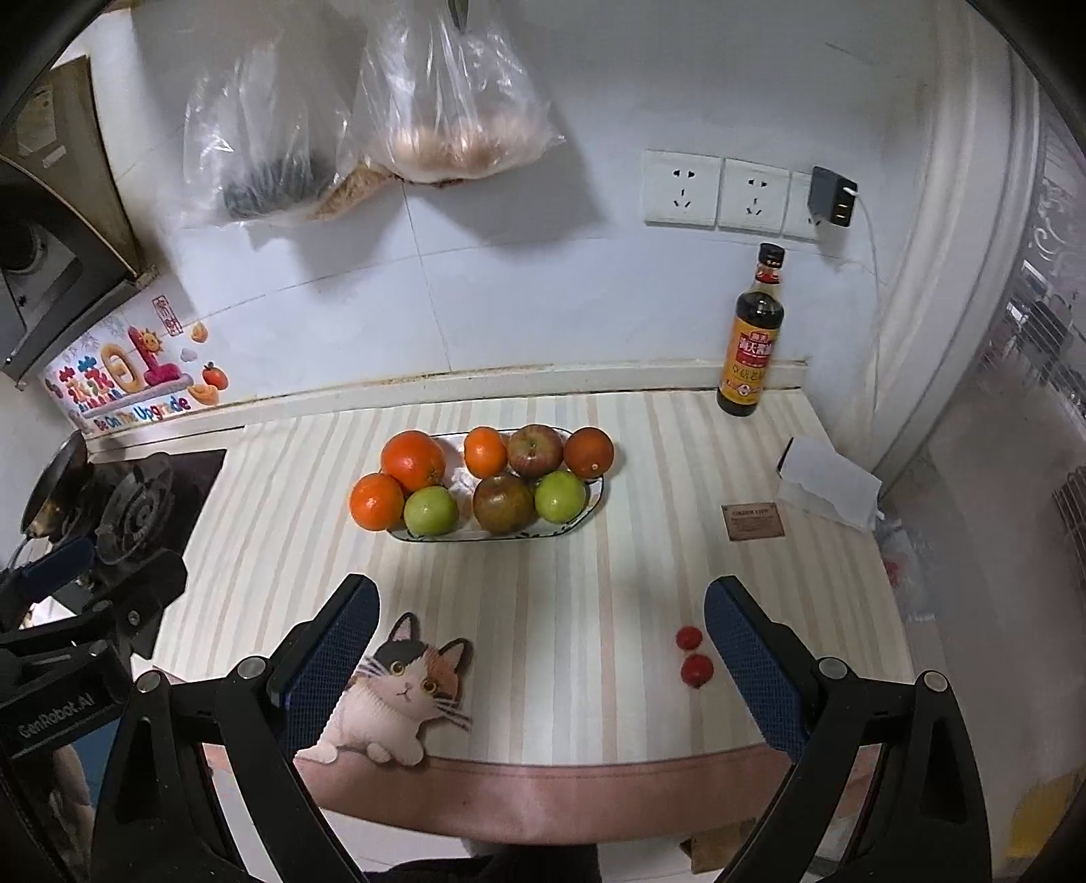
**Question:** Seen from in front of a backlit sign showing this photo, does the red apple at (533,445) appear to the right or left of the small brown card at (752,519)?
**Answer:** Left.

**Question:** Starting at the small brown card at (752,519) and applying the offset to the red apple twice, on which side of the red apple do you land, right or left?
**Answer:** Left.

